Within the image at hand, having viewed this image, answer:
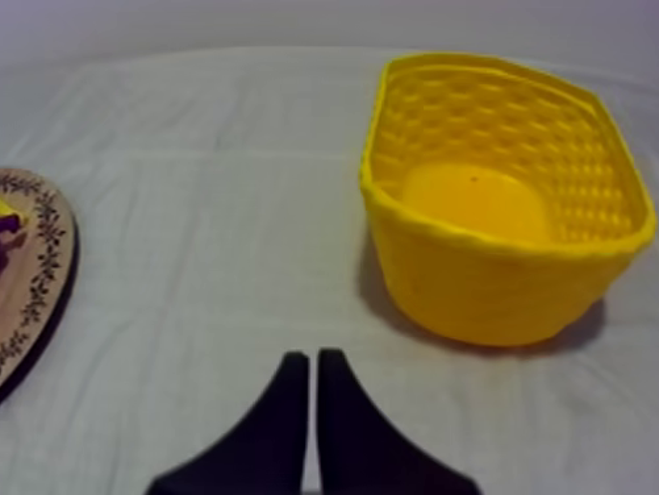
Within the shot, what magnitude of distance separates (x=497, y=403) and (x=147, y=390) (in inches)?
8.14

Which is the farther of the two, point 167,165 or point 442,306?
point 167,165

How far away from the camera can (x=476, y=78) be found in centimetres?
38.8

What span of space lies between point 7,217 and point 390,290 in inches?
11.36

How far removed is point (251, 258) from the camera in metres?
0.356

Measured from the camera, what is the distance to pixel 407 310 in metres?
0.311

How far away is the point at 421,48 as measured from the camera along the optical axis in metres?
0.602

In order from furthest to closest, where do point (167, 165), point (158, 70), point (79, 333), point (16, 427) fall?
1. point (158, 70)
2. point (167, 165)
3. point (79, 333)
4. point (16, 427)

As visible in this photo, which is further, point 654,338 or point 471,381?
point 654,338

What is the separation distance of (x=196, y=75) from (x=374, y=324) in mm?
381

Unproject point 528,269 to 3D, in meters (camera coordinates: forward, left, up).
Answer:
(0.235, -0.096, -0.010)

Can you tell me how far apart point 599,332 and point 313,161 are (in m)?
0.270

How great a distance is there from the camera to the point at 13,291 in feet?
1.034

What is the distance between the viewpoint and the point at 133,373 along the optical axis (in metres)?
0.287

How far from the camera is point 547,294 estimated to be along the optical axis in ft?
0.824

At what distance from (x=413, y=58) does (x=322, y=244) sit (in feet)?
0.519

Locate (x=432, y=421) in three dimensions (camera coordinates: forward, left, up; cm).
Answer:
(27.4, -5.8, -9.9)

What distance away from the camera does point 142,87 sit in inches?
20.94

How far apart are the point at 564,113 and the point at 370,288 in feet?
0.722

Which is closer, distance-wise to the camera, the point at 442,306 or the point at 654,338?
the point at 442,306

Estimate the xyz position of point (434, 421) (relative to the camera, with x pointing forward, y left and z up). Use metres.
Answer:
(0.274, -0.059, -0.099)

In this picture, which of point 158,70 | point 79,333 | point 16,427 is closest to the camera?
point 16,427

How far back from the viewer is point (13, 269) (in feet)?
1.089
